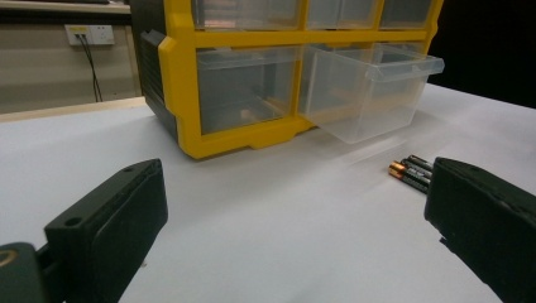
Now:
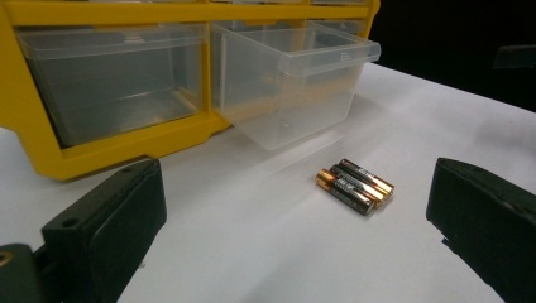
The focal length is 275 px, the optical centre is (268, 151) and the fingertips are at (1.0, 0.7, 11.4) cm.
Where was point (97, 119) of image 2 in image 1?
[221, 116]
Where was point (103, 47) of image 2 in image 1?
[237, 62]
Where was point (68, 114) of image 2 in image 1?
[205, 112]
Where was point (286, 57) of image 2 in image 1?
[372, 67]
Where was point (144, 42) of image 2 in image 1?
[262, 58]
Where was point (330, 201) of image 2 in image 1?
[402, 186]
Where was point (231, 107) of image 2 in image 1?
[316, 111]
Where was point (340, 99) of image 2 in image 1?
[404, 108]
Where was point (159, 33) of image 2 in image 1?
[269, 53]
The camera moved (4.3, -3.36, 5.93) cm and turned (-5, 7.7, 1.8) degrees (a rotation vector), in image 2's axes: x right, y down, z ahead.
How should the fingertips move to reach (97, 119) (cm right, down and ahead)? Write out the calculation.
Same point in image 1: (221, 116)
Lens distortion: small
With the camera's turn undone = (221, 116) rotated by (5, -7.7, -1.8) degrees = (179, 92)
Parallax in x = 179 - 97 = 82 px
Pixels from centre = 179 - 268 = -89 px
Depth = (focal length * move right - pixels from centre * move ahead) / parallax = (275 * 4.3 - (-89) * 5.93) / 82 = (1182.5 - (-527.77)) / 82 = 1710.27 / 82 = 20.9 cm
Right of the camera = (x - centre x) * depth / focal length = (97 - 268) * 20.9 / 275 = -13.0 cm
Down from the camera = (y - centre y) * depth / focal length = (119 - 151) * 20.9 / 275 = -2.4 cm
From the fingertips = (right, down, depth) - fingertips = (-13.0, -2.4, 20.9) - (1.0, 0.7, 11.4) = (-14.0, -3.1, 9.5) cm
Between the fingers? no
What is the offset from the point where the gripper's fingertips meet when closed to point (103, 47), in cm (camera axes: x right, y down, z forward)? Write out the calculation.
Same point in image 1: (237, 62)
Lens distortion: small
With the camera's turn undone = (237, 62) rotated by (5, -7.7, -1.8) degrees = (194, 34)
Parallax in x = 194 - 103 = 91 px
Pixels from centre = 194 - 268 = -74 px
Depth = (focal length * move right - pixels from centre * move ahead) / parallax = (275 * 4.3 - (-74) * 5.93) / 91 = (1182.5 - (-438.82)) / 91 = 1621.32 / 91 = 17.8 cm
Right of the camera = (x - centre x) * depth / focal length = (103 - 268) * 17.8 / 275 = -10.7 cm
Down from the camera = (y - centre y) * depth / focal length = (47 - 151) * 17.8 / 275 = -6.7 cm
From the fingertips = (right, down, depth) - fingertips = (-10.7, -6.7, 17.8) - (1.0, 0.7, 11.4) = (-11.7, -7.4, 6.4) cm
Between the fingers? no
